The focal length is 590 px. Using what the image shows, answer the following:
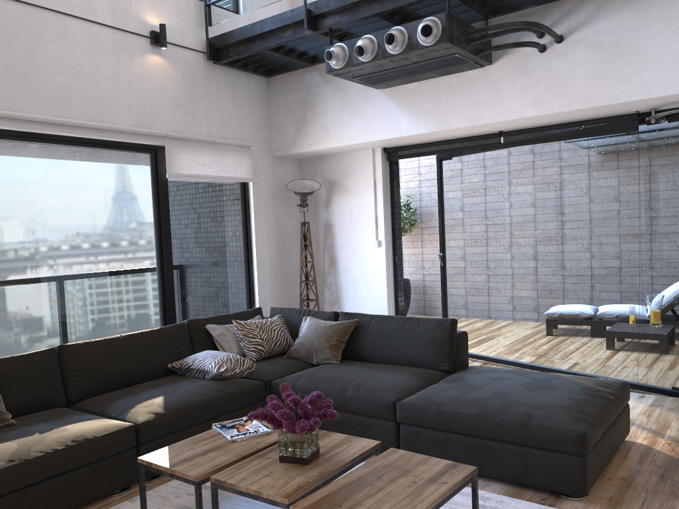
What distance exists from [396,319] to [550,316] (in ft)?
5.61

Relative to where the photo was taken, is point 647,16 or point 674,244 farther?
point 674,244

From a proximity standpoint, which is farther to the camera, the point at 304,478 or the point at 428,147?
the point at 428,147

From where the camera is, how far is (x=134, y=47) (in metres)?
4.47

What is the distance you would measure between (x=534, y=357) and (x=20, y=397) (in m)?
4.03

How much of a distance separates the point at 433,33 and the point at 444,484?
2.78 meters

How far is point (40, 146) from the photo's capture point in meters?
3.98

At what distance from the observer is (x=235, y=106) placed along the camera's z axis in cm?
530

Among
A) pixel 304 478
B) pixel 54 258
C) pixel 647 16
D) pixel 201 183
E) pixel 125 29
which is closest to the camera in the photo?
pixel 304 478

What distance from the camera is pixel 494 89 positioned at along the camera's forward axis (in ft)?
14.1

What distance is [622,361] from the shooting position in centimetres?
459

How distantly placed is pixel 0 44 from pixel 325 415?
3160 mm

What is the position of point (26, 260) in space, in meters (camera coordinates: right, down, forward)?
(-2.08, -0.02, 3.90)

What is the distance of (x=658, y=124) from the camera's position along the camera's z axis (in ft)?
13.9

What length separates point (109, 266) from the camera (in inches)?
173

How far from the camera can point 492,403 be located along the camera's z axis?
3.05m

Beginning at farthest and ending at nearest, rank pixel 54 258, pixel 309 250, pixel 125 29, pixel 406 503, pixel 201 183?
pixel 309 250, pixel 201 183, pixel 125 29, pixel 54 258, pixel 406 503

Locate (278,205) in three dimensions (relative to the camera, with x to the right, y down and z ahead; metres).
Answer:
(-0.60, -0.57, 5.74)

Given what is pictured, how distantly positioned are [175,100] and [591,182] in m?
3.41

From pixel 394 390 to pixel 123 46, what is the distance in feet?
10.5

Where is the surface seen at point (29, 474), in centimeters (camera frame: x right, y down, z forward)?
(-138, 94, 262)

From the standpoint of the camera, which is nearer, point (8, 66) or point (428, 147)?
point (8, 66)

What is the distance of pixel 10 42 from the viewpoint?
375 cm
